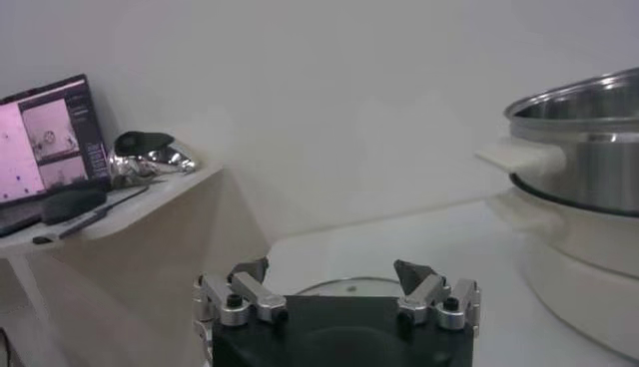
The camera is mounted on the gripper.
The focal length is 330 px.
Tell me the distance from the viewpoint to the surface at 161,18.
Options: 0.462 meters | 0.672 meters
0.672 meters

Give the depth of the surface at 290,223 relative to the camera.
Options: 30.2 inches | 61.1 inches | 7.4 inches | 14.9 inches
30.2 inches

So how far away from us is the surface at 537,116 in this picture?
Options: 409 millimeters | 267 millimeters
409 millimeters

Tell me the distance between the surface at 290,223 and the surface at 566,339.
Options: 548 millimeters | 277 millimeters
548 millimeters

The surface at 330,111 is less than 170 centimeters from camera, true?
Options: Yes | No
Yes

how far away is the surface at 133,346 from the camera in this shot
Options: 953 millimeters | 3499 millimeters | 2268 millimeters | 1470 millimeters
953 millimeters

